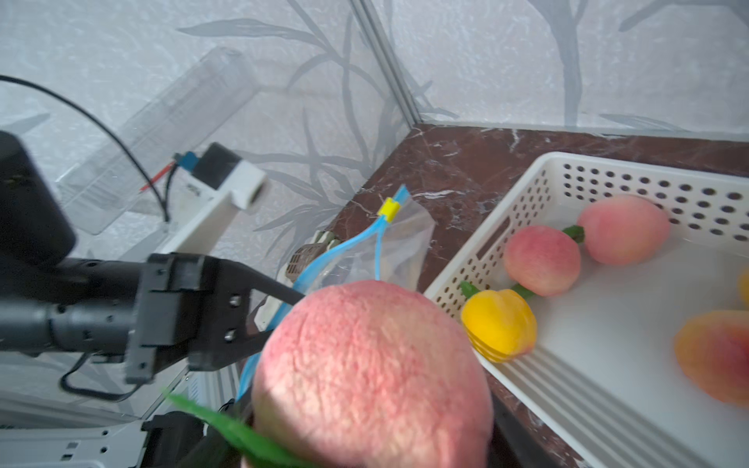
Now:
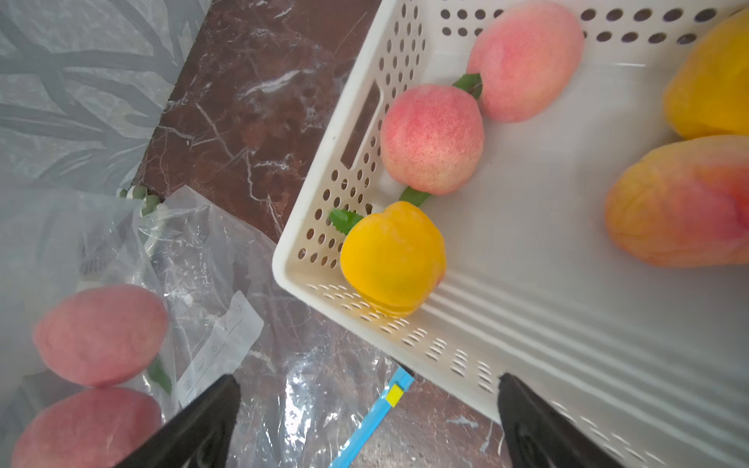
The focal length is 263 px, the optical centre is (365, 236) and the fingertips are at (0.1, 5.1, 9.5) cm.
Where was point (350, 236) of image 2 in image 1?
[470, 299]
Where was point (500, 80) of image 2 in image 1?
[596, 236]
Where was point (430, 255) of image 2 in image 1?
[525, 328]
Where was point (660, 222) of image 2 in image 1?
[704, 356]
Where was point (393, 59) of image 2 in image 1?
[524, 205]
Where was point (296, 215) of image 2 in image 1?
[441, 277]
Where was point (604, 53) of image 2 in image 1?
[695, 236]
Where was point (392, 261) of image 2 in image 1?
[497, 322]
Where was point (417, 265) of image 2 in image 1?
[514, 331]
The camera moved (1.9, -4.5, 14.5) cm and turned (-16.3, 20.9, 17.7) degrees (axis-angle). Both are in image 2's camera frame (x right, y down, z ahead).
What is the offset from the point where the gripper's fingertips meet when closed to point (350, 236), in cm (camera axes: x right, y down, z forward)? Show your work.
Same point in image 1: (470, 299)
Lens distortion: small, but non-square pixels can throw off triangulation
Depth: about 18.1 cm
Right of the camera = (x - centre x) * depth / focal length = (350 - 365) * 18.1 / 263 = -1.0 cm
Down from the camera = (y - centre y) * depth / focal length = (236 - 236) * 18.1 / 263 = 0.0 cm
From the fingertips = (right, down, depth) - fingertips = (-1.0, 0.0, 18.1) - (0.1, 5.1, 9.5) = (-1.1, -5.1, 8.6) cm
Between the fingers? no
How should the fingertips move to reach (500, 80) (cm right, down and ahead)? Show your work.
Same point in image 1: (596, 236)
Lens distortion: small
With the camera's turn undone = (596, 236) rotated by (16.3, -20.9, -17.7) degrees = (454, 119)
Disparity in x = 454 - 500 = -46 px
Pixels from centre = 454 - 365 = 89 px
Depth = (focal length * move right - pixels from centre * move ahead) / disparity = (263 * 1.9 - 89 * 14.5) / (-46) = (499.7 - 1290.5) / (-46) = -790.8 / (-46) = 17.2 cm
Right of the camera: about 8.9 cm
Down from the camera: about -9.5 cm
From the fingertips = (right, down, depth) - fingertips = (8.9, -9.5, 17.2) - (0.1, 5.1, 9.5) = (8.8, -14.6, 7.7) cm
Between the fingers? no
